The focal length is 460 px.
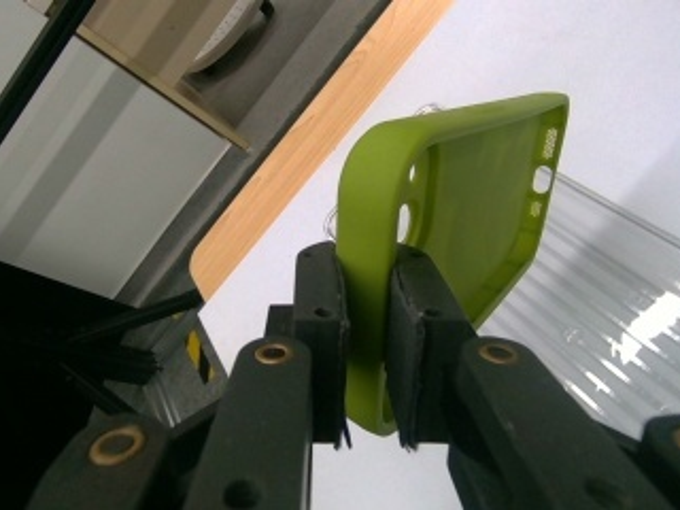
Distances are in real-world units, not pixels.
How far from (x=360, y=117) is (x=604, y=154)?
0.709ft

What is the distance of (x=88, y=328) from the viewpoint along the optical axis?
1.247m

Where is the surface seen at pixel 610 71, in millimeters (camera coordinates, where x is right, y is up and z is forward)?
(169, 115, 296)

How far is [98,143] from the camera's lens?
123.7cm

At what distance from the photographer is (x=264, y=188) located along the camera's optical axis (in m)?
0.477

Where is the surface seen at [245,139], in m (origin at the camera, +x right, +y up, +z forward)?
(-0.319, 0.389, 1.532)

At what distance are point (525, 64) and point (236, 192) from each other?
1253 mm

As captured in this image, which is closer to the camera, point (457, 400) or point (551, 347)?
point (457, 400)

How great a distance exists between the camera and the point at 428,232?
0.145 meters

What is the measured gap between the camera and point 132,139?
128.2cm

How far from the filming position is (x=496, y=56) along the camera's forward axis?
34.8cm

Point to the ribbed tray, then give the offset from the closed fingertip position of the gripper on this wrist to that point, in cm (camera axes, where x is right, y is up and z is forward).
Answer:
(627, 309), offset (14.6, -2.1, 13.2)

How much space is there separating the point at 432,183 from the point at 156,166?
54.75 inches

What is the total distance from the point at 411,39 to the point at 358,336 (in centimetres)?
39.4

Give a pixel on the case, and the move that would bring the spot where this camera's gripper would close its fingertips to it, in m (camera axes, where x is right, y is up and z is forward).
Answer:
(455,200), offset (0.036, 0.025, 0.043)

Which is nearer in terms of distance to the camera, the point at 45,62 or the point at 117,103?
the point at 45,62

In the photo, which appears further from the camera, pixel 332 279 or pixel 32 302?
pixel 32 302

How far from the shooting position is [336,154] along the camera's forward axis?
0.405 m

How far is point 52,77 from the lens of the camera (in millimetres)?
1087
